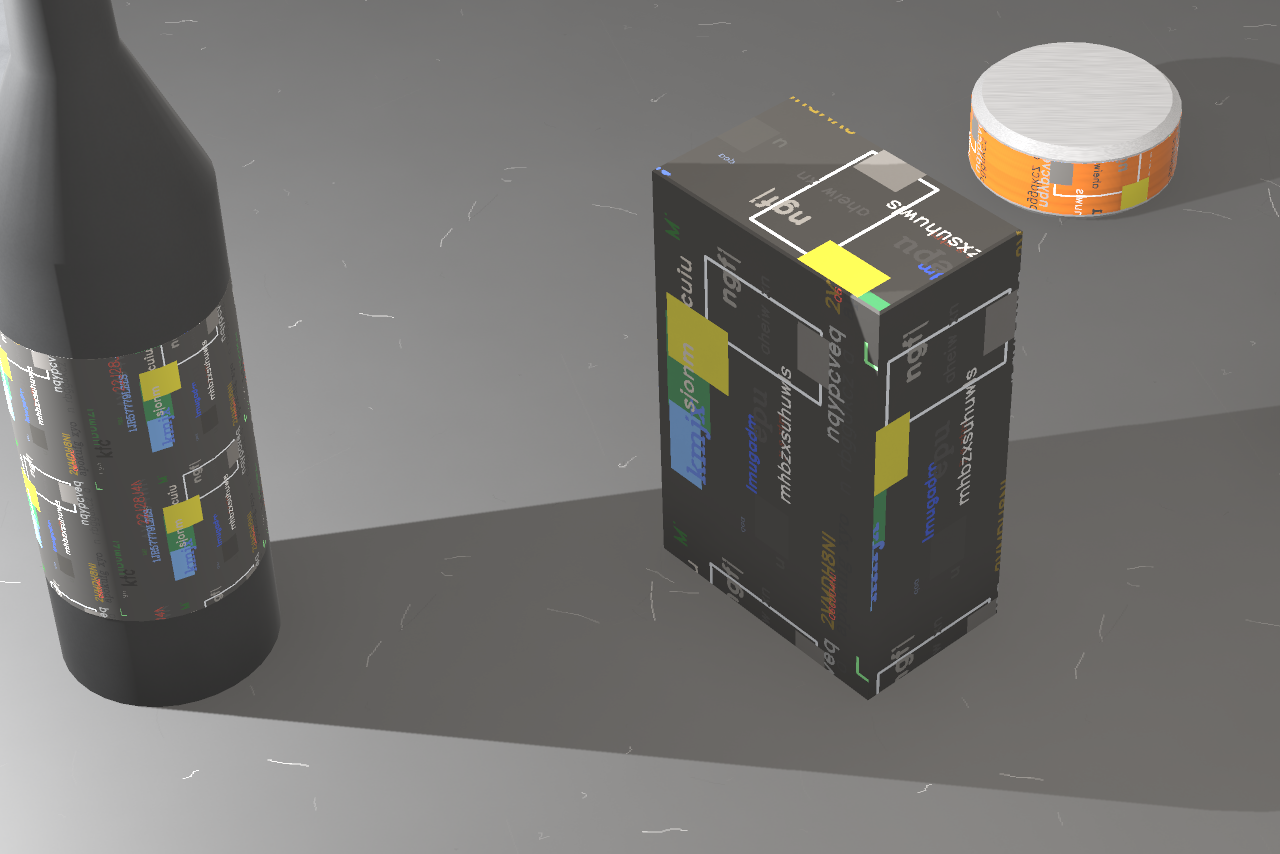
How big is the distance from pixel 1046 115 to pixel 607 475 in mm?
251

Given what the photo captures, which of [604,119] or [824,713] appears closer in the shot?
[824,713]

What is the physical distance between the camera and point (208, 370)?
3.001 ft

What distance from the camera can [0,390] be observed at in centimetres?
111.9

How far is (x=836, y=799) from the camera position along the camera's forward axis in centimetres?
94.6

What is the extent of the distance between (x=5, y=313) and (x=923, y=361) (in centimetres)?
28.1

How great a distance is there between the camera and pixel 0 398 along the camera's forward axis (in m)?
1.116

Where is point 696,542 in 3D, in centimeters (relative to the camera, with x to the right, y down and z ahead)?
(2.0, 4.0, 101.9)

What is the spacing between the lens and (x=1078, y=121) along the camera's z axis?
3.857 ft

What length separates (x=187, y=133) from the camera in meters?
0.891

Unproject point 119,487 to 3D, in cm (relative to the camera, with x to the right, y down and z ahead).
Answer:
(-16.4, 1.9, 92.3)

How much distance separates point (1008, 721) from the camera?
970 millimetres

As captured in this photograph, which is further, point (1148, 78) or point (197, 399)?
point (1148, 78)

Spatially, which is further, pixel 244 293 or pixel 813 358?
pixel 244 293

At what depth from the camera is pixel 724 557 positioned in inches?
39.73

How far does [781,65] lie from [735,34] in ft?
0.106

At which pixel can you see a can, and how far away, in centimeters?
(1074, 130), 117.1 centimeters

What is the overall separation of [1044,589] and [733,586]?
0.108 meters
